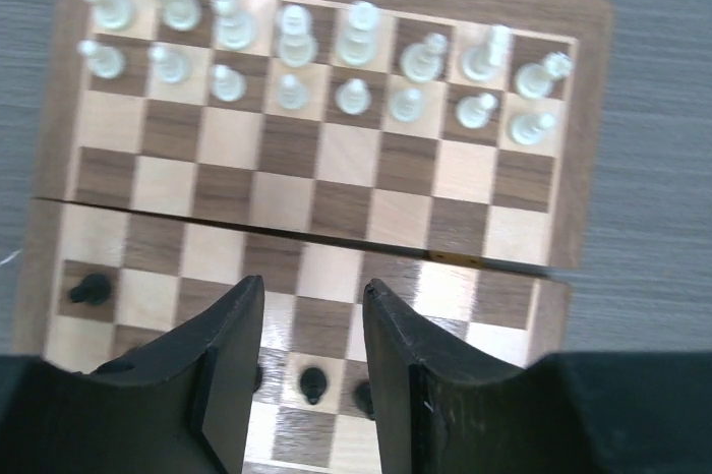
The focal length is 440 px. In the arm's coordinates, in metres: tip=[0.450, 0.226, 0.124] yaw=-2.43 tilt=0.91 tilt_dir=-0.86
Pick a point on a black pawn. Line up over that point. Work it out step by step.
Black pawn: pixel (313, 379)
Where the gripper would land: (312, 275)
Error right in the image ≈ 0.000 m
Error up in the image ≈ -0.053 m
Image right, in the arm's axes = (cos(yaw), sin(yaw)) = (cos(-2.43), sin(-2.43)) = (-0.757, -0.653)
Image up, in the arm's axes = (-sin(yaw), cos(yaw)) = (0.653, -0.757)
Move = error right · image right + error up · image up = 0.000 · (-0.757, -0.653) + (-0.053) · (0.653, -0.757) = (-0.035, 0.040) m
Goal = tip + move = (0.450, 0.226) + (-0.035, 0.040) = (0.415, 0.266) m
Distance to move = √((-0.035)² + 0.040²) = 0.053 m
Already lined up (within 0.02 m)? 0.053 ≥ 0.02, so no
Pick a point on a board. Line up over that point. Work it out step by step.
Board: pixel (427, 184)
Where the gripper would land: (312, 275)
Error right in the image ≈ 0.059 m
Error up in the image ≈ 0.047 m
Image right, in the arm's axes = (cos(yaw), sin(yaw)) = (cos(-2.43), sin(-2.43)) = (-0.757, -0.653)
Image up, in the arm's axes = (-sin(yaw), cos(yaw)) = (0.653, -0.757)
Move = error right · image right + error up · image up = 0.059 · (-0.757, -0.653) + 0.047 · (0.653, -0.757) = (-0.014, -0.074) m
Goal = tip + move = (0.450, 0.226) + (-0.014, -0.074) = (0.436, 0.152) m
Distance to move = √((-0.014)² + (-0.074)²) = 0.075 m
Already lined up (within 0.02 m)? 0.075 ≥ 0.02, so no
